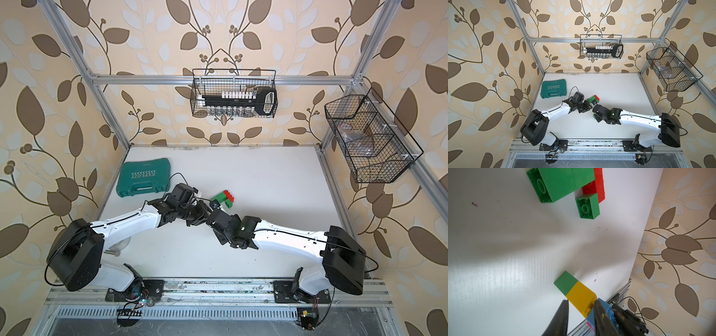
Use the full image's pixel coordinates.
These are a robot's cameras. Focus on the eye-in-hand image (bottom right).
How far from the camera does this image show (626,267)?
486mm

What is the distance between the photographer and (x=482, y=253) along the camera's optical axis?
94 mm

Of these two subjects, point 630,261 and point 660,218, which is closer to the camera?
point 630,261

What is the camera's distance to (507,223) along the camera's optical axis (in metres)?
0.102

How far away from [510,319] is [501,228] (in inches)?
4.73

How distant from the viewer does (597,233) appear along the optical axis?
0.224m

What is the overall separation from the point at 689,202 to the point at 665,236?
0.169 m

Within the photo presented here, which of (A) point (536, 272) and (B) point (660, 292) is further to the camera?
(B) point (660, 292)

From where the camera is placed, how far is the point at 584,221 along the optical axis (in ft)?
0.597

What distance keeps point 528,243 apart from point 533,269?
38 mm

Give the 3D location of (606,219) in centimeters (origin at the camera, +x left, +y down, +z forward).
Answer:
(-6.0, -7.6, 23.1)

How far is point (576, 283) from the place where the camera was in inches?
6.14

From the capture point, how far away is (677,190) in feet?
1.574

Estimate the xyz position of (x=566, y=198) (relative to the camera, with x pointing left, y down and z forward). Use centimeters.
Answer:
(2.4, -7.6, 14.2)

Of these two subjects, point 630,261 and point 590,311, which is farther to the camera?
point 630,261

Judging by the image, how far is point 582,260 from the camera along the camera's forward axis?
0.212 metres

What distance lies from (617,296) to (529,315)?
17.16 inches
